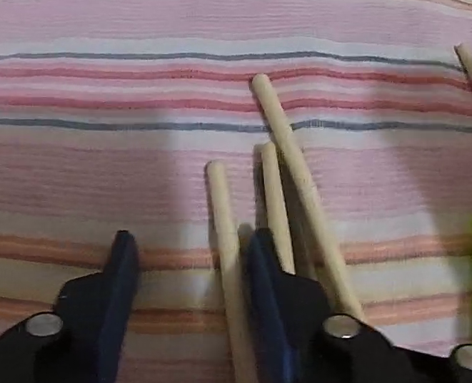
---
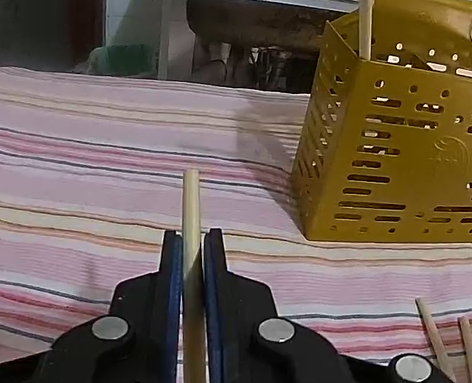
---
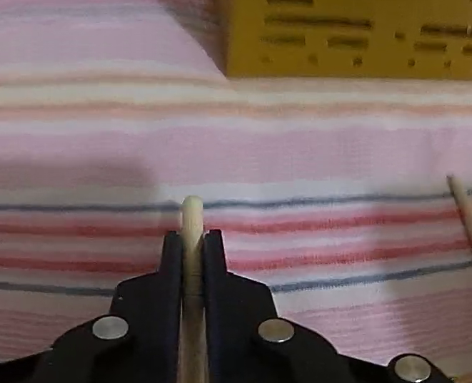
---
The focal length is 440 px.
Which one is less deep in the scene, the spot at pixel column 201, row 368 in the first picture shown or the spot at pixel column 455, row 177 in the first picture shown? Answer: The spot at pixel column 201, row 368 in the first picture shown
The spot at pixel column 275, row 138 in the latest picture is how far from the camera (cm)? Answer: 17.5 cm
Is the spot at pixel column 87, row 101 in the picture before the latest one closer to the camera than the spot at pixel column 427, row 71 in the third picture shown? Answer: Nope
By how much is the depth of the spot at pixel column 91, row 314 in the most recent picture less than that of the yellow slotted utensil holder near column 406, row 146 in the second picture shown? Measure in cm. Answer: 12.7 cm
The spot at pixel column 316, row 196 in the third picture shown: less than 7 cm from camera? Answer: Nope
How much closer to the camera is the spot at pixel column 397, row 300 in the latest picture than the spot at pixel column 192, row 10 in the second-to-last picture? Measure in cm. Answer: 90.6 cm
